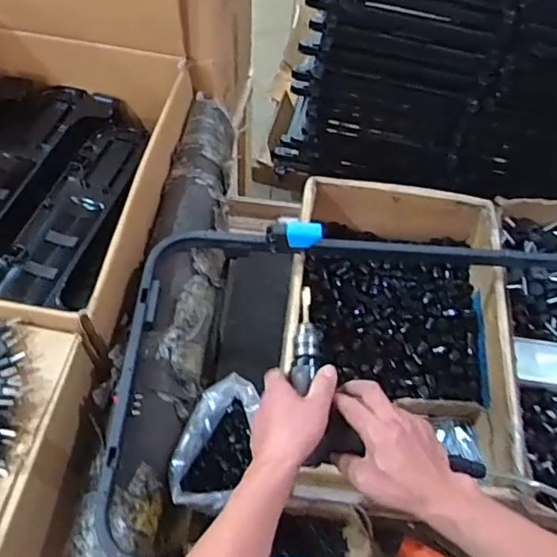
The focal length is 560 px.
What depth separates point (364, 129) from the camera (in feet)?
6.667

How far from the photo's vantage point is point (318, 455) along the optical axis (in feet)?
2.177

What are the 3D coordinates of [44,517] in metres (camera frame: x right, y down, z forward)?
(-0.308, 0.315, 0.735)

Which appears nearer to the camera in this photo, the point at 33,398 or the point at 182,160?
the point at 33,398

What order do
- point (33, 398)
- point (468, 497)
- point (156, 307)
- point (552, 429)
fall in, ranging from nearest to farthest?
point (468, 497), point (33, 398), point (156, 307), point (552, 429)

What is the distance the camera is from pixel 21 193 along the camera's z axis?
1007mm

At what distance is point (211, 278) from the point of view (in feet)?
2.975

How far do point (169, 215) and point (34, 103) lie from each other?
42.2cm

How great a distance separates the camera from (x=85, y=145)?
3.598ft

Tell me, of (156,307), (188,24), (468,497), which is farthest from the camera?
(188,24)

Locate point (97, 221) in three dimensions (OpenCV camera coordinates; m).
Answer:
(-0.325, -0.103, 1.001)

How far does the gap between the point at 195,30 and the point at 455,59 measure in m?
0.865

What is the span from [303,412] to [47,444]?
352 millimetres

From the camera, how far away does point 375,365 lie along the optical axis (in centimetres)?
99.2

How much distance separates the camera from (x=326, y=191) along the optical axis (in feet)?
3.383

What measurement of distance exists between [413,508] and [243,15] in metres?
1.123

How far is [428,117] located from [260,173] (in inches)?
23.94

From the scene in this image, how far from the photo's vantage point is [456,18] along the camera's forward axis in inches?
58.51

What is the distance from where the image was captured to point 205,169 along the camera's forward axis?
1.022m

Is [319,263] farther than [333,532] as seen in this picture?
Yes

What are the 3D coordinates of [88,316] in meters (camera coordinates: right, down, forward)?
(-0.258, 0.052, 0.756)

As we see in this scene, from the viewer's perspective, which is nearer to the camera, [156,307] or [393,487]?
[393,487]

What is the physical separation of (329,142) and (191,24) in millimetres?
1109
